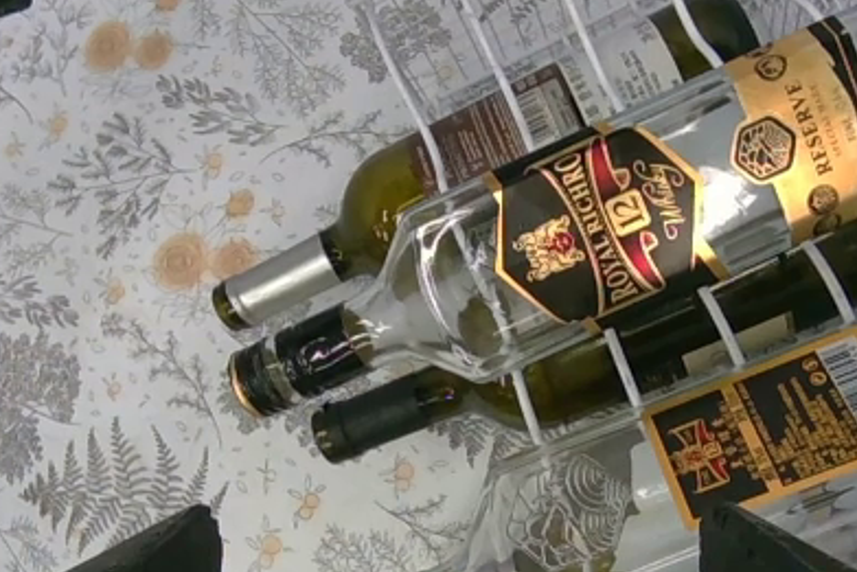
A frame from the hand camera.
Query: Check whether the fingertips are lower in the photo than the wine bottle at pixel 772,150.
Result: Yep
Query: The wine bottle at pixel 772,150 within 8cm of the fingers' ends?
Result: Nope
